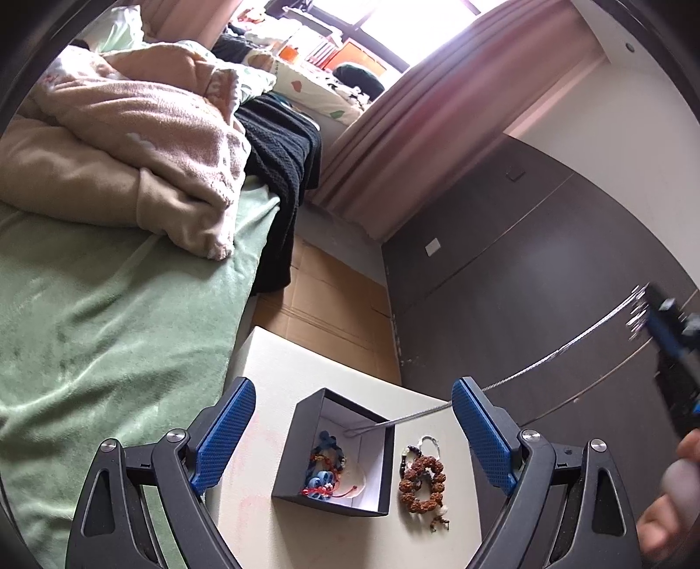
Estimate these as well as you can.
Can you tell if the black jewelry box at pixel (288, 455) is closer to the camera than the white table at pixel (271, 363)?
yes
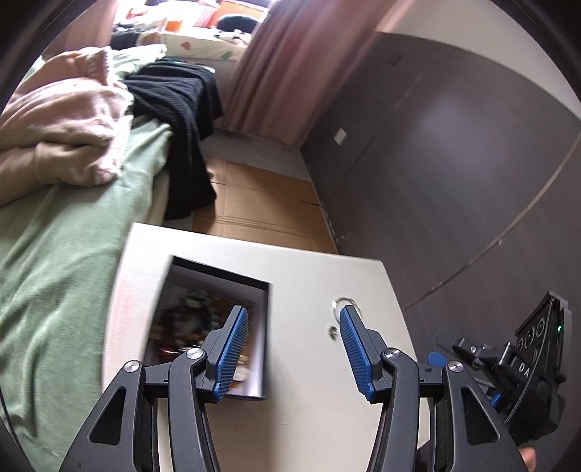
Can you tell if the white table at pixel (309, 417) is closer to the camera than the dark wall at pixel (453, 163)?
yes
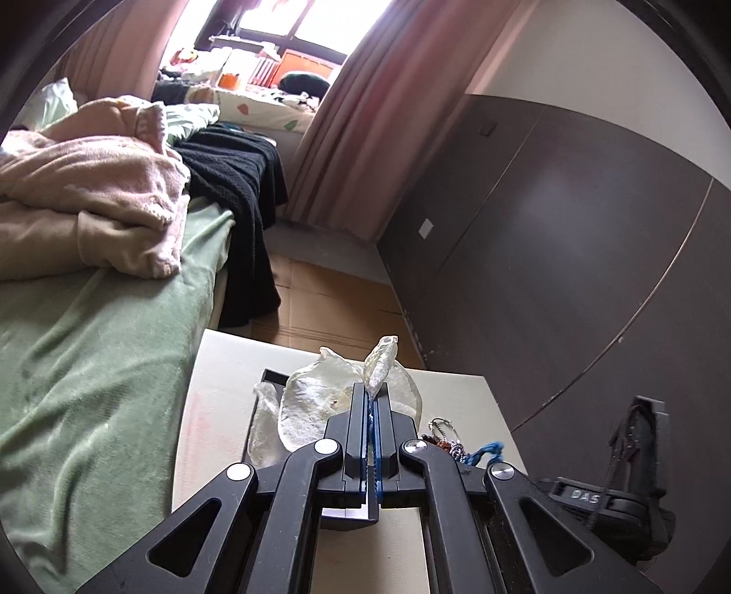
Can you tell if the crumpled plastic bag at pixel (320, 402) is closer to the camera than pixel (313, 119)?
yes
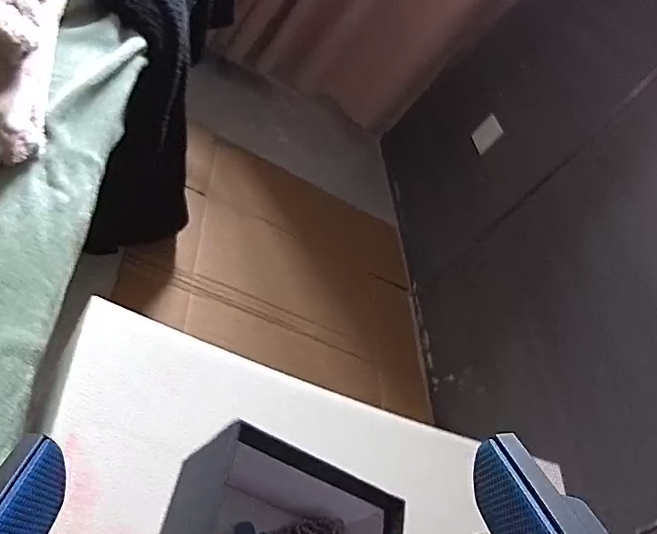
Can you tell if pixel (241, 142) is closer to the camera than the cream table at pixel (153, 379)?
no
